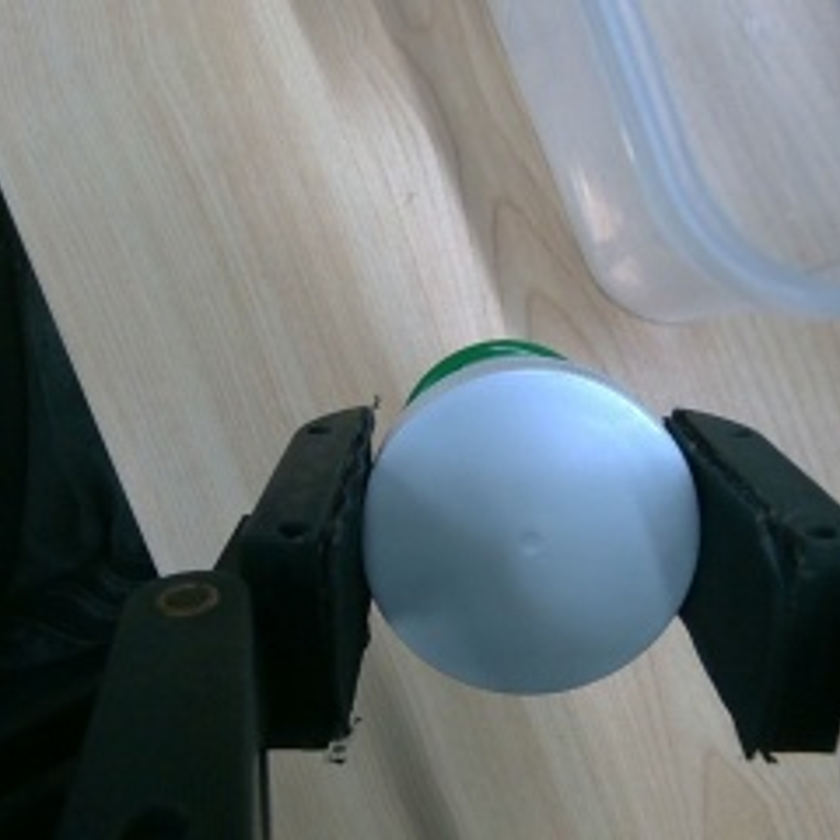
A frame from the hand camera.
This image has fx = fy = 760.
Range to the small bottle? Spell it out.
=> Nine centimetres
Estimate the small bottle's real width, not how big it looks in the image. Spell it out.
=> Four centimetres
